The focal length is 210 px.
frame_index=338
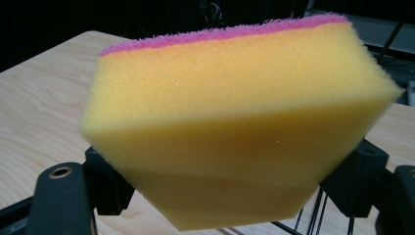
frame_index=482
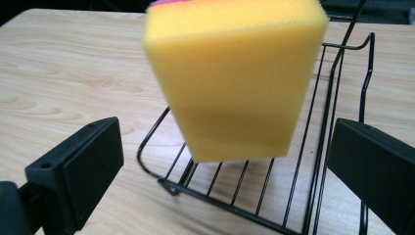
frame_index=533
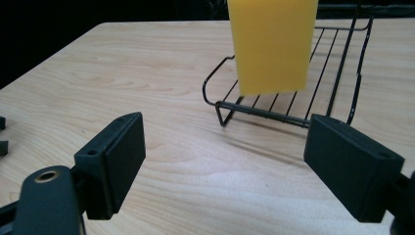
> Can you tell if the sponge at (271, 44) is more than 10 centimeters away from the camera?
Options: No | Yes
Yes
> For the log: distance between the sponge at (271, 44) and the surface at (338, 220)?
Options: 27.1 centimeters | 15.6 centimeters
15.6 centimeters
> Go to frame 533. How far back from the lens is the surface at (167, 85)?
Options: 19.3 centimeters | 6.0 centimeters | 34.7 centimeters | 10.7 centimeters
34.7 centimeters
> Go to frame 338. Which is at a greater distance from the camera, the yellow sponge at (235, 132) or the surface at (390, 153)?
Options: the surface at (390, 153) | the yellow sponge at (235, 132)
the surface at (390, 153)
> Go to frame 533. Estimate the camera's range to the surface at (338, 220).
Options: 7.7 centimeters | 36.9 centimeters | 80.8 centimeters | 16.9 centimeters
16.9 centimeters
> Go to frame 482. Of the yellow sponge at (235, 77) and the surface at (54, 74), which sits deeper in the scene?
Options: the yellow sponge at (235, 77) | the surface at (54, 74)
the surface at (54, 74)
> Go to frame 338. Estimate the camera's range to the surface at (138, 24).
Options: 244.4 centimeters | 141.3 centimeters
141.3 centimeters
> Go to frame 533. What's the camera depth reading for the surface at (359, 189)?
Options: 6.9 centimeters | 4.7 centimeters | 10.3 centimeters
6.9 centimeters
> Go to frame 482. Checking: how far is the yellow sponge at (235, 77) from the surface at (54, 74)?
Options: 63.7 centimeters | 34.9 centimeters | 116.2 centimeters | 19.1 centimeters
34.9 centimeters
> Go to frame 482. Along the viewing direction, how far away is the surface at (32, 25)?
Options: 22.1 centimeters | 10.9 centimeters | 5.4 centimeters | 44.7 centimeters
44.7 centimeters
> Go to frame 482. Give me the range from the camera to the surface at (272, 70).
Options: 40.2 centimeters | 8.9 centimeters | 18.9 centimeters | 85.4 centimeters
8.9 centimeters
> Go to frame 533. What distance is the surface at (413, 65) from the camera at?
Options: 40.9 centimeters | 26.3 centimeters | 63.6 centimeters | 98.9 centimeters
26.3 centimeters
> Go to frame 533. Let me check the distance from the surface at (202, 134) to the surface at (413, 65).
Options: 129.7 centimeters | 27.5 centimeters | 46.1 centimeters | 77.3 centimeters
27.5 centimeters
